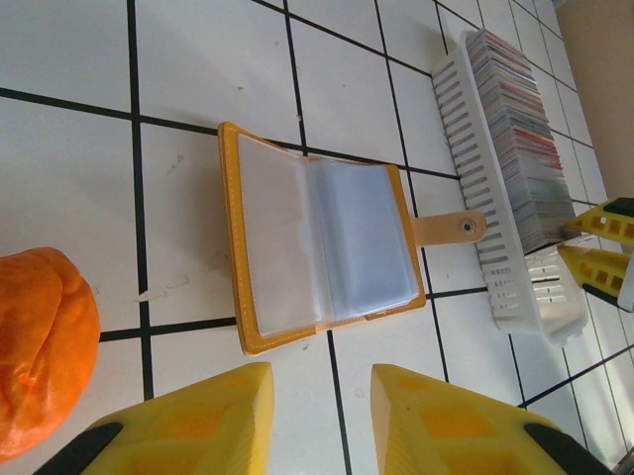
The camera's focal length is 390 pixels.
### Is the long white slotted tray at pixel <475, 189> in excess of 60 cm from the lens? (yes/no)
no

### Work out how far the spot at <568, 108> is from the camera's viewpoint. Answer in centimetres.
approximately 59.3 cm

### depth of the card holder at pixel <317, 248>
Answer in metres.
approximately 0.224 m

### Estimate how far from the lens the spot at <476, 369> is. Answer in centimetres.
approximately 29.9 cm

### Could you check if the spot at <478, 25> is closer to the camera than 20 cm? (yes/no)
no

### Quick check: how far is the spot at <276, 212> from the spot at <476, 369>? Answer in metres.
approximately 0.208 m

